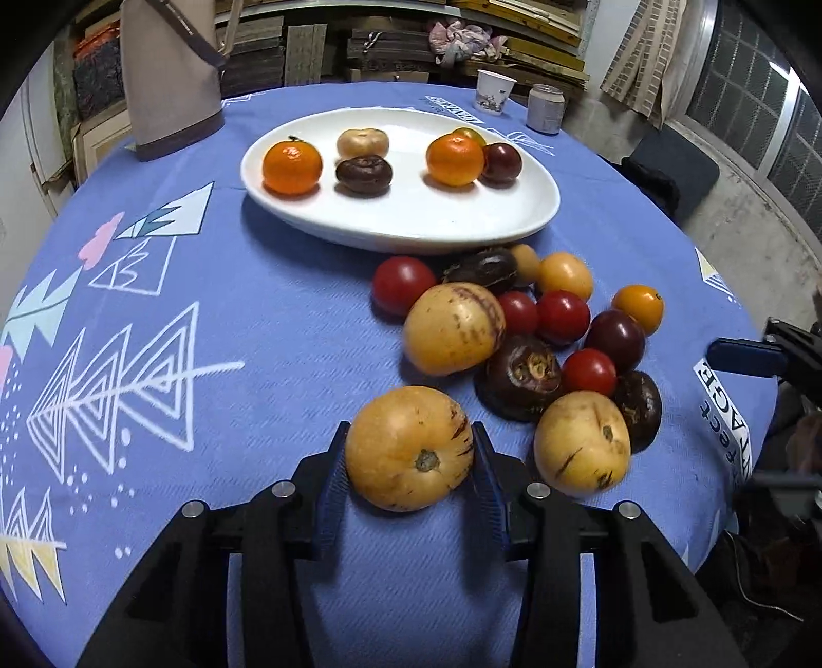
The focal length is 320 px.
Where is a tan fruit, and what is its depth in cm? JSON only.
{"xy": [409, 444], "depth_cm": 9.2}
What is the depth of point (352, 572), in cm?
9.6
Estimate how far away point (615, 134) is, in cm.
109.8
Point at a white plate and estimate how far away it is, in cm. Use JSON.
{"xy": [417, 217], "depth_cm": 20.6}
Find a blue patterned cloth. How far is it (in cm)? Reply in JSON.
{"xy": [186, 344], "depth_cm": 13.7}
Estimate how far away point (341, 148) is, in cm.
21.7
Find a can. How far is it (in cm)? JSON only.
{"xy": [546, 100], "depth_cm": 37.7}
